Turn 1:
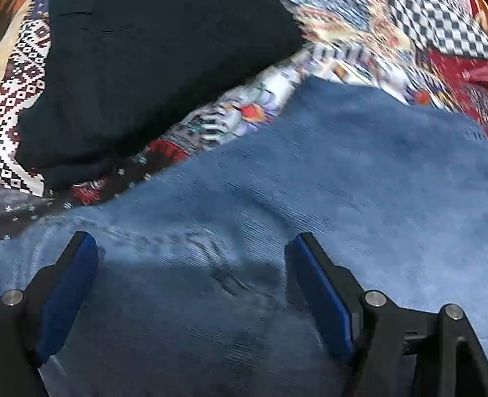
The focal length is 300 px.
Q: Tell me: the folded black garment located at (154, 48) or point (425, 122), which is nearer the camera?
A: point (425, 122)
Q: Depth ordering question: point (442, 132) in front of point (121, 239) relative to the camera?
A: no
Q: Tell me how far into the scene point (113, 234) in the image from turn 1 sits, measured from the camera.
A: roughly 5.5 in
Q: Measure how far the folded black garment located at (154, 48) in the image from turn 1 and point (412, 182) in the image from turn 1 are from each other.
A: roughly 8.4 in
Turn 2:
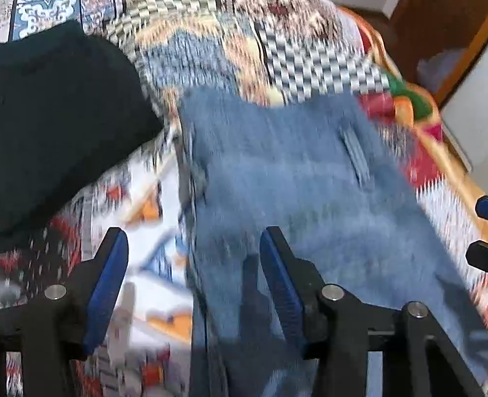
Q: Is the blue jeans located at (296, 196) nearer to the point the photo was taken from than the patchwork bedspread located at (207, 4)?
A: yes
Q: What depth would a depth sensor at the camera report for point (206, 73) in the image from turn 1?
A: roughly 8.1 in
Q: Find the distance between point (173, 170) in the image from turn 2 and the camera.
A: roughly 9.1 in
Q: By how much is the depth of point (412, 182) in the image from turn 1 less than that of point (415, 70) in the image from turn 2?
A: 54.9 in
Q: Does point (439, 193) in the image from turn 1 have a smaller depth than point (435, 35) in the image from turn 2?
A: yes
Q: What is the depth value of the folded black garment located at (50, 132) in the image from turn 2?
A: roughly 10.0 in
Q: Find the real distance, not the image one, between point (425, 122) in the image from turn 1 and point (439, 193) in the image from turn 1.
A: roughly 1.7 in
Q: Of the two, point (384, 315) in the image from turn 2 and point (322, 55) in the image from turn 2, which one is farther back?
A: point (322, 55) in the image from turn 2
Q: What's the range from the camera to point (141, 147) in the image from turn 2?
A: roughly 10.0 in
